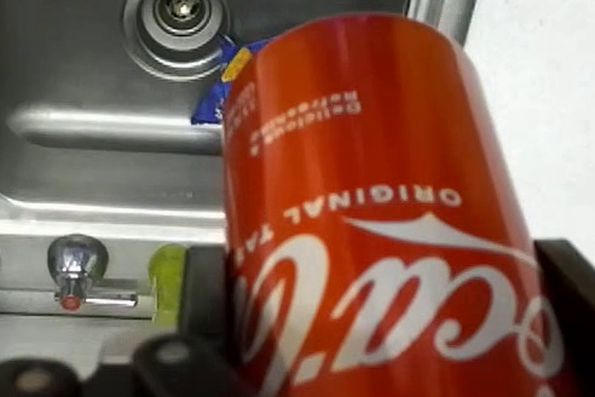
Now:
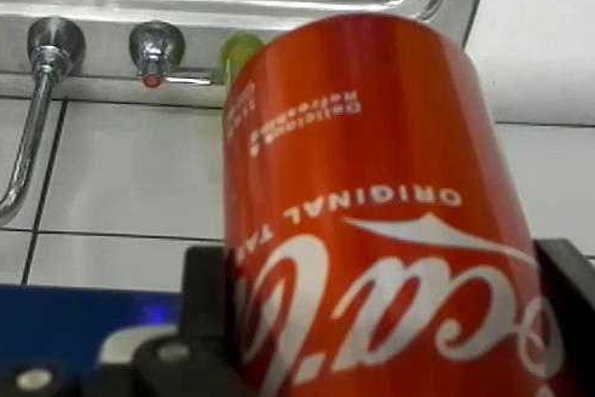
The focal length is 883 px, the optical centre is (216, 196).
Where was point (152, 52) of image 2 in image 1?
[72, 269]
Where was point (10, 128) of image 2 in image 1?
out of view
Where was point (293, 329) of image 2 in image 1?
moved
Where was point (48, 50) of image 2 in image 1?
out of view
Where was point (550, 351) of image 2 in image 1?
on the gripper
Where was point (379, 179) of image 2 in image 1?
moved
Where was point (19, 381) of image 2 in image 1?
on the gripper
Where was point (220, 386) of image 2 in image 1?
on the gripper
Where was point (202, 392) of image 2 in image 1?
on the gripper
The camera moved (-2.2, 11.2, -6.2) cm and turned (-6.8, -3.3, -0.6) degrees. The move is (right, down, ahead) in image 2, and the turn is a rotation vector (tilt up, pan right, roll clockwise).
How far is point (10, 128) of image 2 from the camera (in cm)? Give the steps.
Match in image 1: out of view, so can't triangulate
Estimated depth: about 92.4 cm
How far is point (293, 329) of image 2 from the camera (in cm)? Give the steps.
Match in image 1: it moved, so can't triangulate
Estimated depth: about 13.9 cm
